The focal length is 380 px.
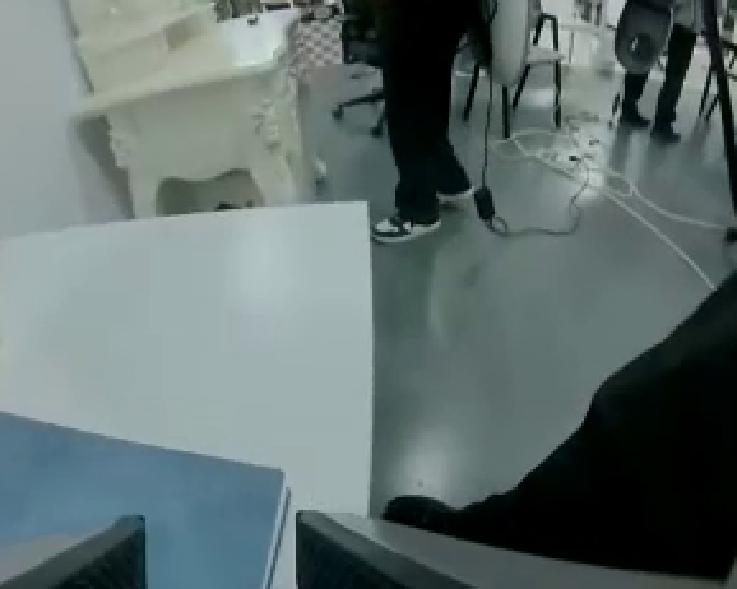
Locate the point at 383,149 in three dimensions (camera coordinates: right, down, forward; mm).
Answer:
(102, -746, 2022)

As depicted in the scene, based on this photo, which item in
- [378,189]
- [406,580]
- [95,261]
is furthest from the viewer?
[378,189]

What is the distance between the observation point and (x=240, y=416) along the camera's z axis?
157 mm

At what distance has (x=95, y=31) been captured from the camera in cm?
64.8

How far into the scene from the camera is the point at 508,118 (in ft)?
7.049

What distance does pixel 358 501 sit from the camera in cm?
13.6

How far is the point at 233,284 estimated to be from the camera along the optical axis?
21.9cm

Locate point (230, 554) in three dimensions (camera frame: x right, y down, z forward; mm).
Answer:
(-41, 89, 109)

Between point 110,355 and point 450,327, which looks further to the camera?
point 450,327

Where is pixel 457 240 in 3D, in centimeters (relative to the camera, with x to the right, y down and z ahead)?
(33.2, -19.7, 150.2)

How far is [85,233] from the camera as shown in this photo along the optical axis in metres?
0.267

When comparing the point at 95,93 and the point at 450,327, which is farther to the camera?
the point at 450,327

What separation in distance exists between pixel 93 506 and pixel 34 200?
0.710 m

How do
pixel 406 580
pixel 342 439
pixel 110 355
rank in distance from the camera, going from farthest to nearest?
pixel 110 355
pixel 342 439
pixel 406 580

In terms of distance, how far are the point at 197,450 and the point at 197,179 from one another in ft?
2.633

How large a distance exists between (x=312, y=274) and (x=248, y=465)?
0.122 metres

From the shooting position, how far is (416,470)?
0.880m

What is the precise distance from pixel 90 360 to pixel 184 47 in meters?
1.122

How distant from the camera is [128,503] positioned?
4.52 inches

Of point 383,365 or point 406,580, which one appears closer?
point 406,580

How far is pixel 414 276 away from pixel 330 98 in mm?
1870

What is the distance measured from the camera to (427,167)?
141.5 centimetres

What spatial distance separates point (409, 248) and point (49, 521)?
140.5 centimetres
